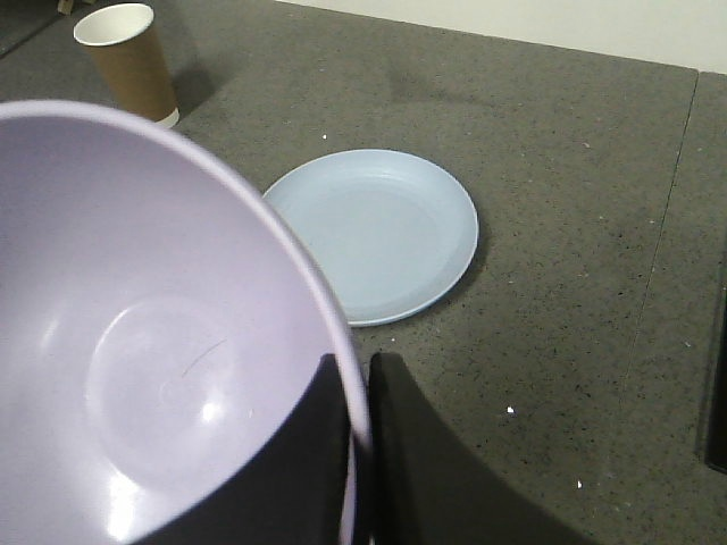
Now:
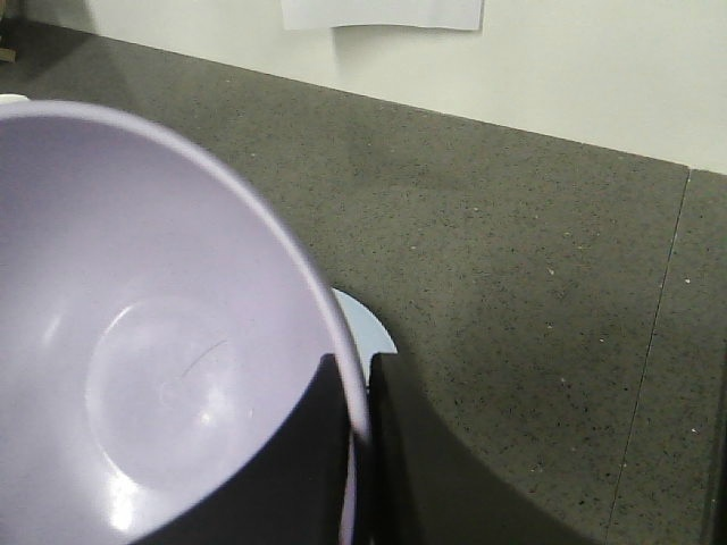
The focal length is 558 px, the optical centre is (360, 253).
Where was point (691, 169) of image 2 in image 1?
[699, 73]
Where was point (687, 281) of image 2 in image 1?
[698, 148]
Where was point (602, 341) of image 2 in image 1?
[630, 190]
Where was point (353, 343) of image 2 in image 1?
moved
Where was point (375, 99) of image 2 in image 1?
[423, 26]
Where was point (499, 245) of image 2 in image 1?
[540, 129]
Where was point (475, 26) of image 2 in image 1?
out of view
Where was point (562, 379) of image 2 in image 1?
[599, 216]
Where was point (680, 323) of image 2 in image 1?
[693, 176]
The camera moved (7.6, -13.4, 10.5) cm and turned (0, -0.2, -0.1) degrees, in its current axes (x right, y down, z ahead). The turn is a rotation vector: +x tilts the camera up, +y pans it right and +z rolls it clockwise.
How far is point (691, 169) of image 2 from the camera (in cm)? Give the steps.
In image 1: (699, 73)
Lens distortion: small
Without the rotation = (699, 73) rotated by (0, 0.2, 0.1) degrees = (702, 73)
Parallax in y = 73 - 169 = -96 px
Pixels from centre = 73 - 253 = -180 px
Depth = (focal length * move down - pixels from centre * move ahead) / parallax = (558 * (-13.4) - (-180) * 10.5) / (-96) = (-7477.2 - (-1890)) / (-96) = -5587.2 / (-96) = 58.2 cm
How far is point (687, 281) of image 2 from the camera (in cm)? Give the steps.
In image 1: (698, 148)
Lens distortion: small
Without the rotation = (698, 148) rotated by (0, 0.2, 0.1) degrees = (701, 148)
Parallax in y = 148 - 281 = -133 px
Pixels from centre = 148 - 253 = -105 px
Depth = (focal length * move down - pixels from centre * move ahead) / parallax = (558 * (-13.4) - (-105) * 10.5) / (-133) = (-7477.2 - (-1102.5)) / (-133) = -6374.7 / (-133) = 47.9 cm
